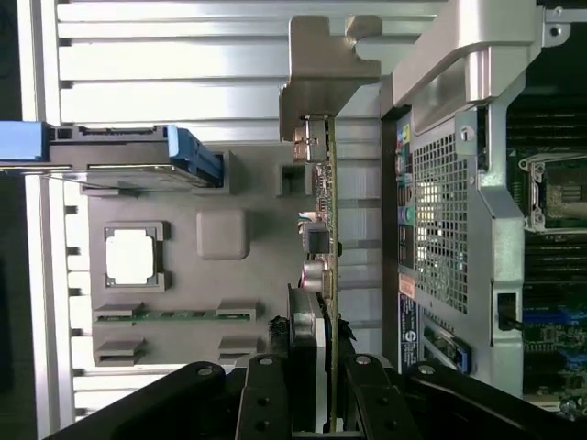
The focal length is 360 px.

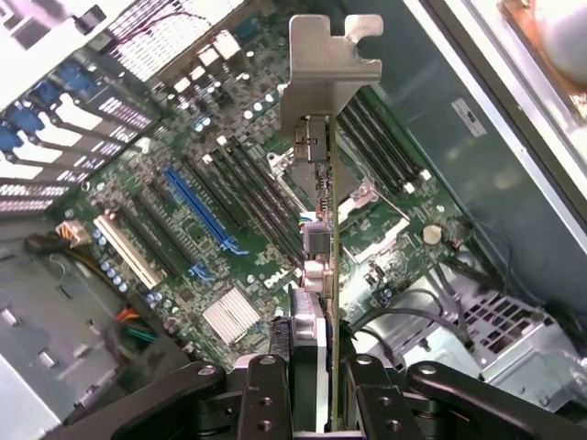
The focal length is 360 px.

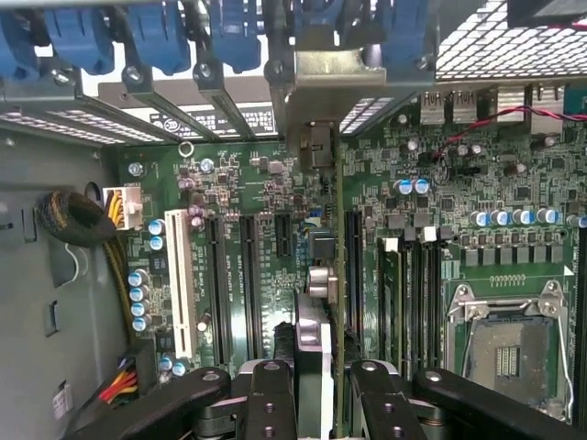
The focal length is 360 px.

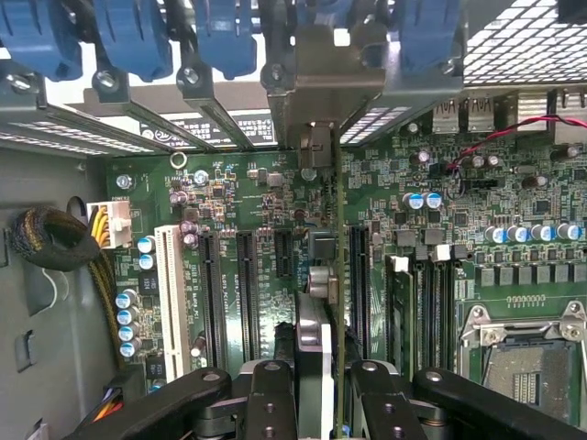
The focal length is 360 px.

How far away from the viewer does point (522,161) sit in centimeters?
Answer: 19.6 cm
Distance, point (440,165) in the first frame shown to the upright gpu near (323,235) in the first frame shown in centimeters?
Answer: 15.0 cm
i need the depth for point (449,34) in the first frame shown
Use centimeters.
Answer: 19.7 cm
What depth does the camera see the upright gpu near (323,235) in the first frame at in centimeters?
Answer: 13.2 cm
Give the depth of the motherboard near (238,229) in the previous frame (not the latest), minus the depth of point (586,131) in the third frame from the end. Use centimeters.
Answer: -17.1 cm
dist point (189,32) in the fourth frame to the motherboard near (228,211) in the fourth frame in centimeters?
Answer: 12.3 cm
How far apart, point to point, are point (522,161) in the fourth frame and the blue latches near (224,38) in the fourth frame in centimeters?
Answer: 18.6 cm
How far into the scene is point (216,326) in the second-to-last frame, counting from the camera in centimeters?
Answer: 21.7 cm
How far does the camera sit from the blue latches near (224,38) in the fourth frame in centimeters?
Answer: 7.3 cm
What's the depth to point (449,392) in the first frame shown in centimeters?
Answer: 9.1 cm
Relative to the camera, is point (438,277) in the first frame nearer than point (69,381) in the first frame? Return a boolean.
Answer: true
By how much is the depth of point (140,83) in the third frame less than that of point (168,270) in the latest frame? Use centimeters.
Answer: 8.7 cm
